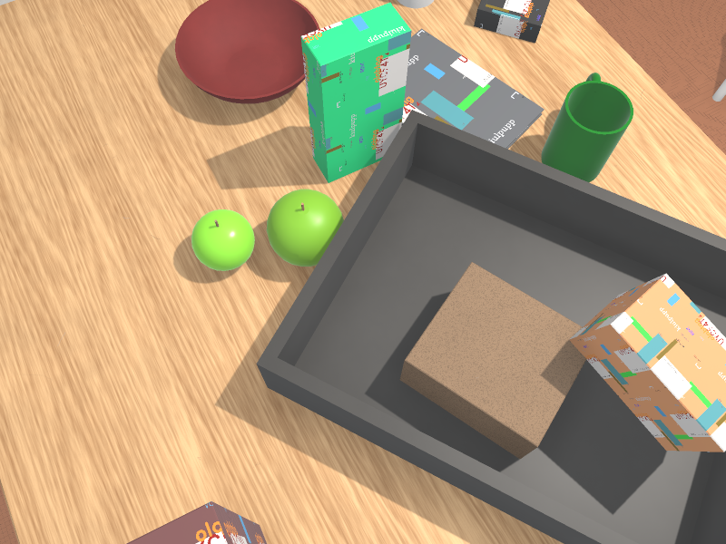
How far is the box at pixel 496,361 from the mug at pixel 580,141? 0.247 meters
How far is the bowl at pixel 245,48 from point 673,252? 0.531 meters
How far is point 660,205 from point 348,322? 0.362 meters
